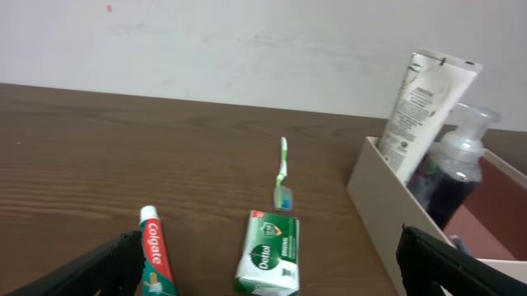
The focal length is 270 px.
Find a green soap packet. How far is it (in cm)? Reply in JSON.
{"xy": [268, 275], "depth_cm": 23.4}
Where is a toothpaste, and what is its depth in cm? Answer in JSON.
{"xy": [158, 278], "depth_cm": 22.8}
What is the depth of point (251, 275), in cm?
23.3
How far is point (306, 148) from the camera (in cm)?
49.2
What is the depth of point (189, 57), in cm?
55.1
